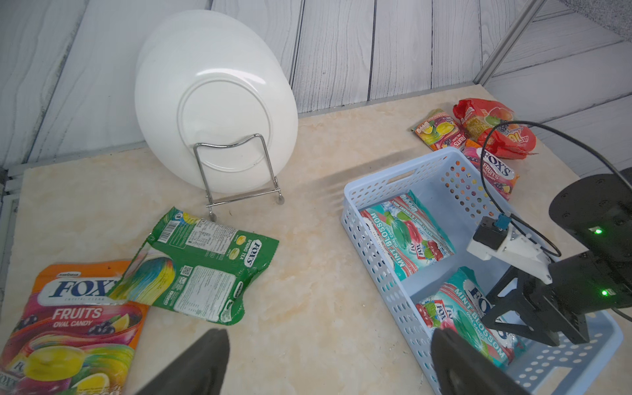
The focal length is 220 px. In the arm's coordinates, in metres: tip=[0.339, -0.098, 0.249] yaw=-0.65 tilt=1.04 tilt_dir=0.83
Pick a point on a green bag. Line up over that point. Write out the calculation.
Green bag: pixel (198, 261)
Going straight down, the gripper lands at: (298, 350)
Gap right in the image ≈ -0.144 m
Gap up in the image ≈ 0.099 m
Image right, in the arm's axes = (cos(yaw), sin(yaw)) = (cos(-0.65), sin(-0.65)) = (0.796, -0.605)
Image up, in the arm's axes = (-sin(yaw), cos(yaw)) = (0.605, 0.796)
Move = gap right · image right + gap up · image up = -0.144 · (0.796, -0.605) + 0.099 · (0.605, 0.796) = (-0.055, 0.166) m
Goal = tip + move = (0.339, -0.098) + (-0.055, 0.166) = (0.284, 0.068) m
Distance to move = √((-0.055)² + 0.166²) = 0.175 m
Already lined up (within 0.02 m)? 0.175 ≥ 0.02, so no
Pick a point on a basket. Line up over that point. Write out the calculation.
Basket: pixel (442, 177)
Going straight down, the gripper lands at: (298, 350)
Gap right in the image ≈ 0.271 m
Gap up in the image ≈ 0.279 m
Image right, in the arm's axes = (cos(yaw), sin(yaw)) = (cos(-0.65), sin(-0.65)) = (0.796, -0.605)
Image up, in the arm's axes = (-sin(yaw), cos(yaw)) = (0.605, 0.796)
Move = gap right · image right + gap up · image up = 0.271 · (0.796, -0.605) + 0.279 · (0.605, 0.796) = (0.385, 0.058) m
Goal = tip + move = (0.339, -0.098) + (0.385, 0.058) = (0.724, -0.040) m
Distance to move = √(0.385² + 0.058²) = 0.389 m
Already lined up (within 0.02 m)? 0.389 ≥ 0.02, so no
